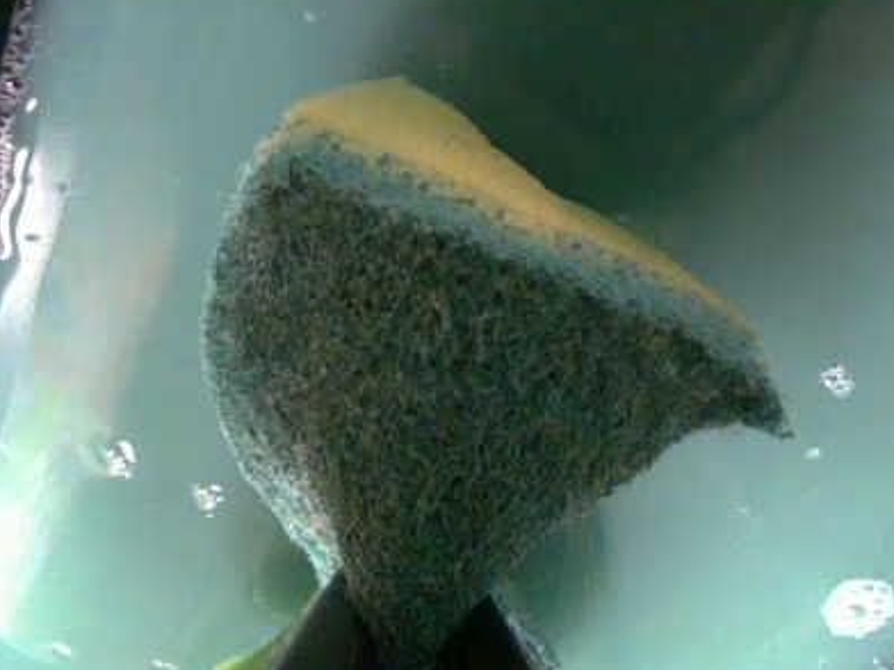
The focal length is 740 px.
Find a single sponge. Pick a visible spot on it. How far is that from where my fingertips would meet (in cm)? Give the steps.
Where the fingertips would meet: at (397, 607), depth ~ 9.5 cm
Single sponge: at (454, 368), depth ~ 7.2 cm
Forward = object depth - fingertip depth = 7.2 - 9.5 = -2.3 cm
Right of the fingertips ~ 0.6 cm
Down from the fingertips ~ -3.2 cm
Straight-line distance = sqrt(forward**2 + right**2 + down**2) = sqrt((-2.3)**2 + 0.6**2 + (-3.2)**2) = 4.0 cm
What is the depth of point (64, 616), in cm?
15.8
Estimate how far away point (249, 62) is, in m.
0.103
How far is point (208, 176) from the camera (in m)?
0.110
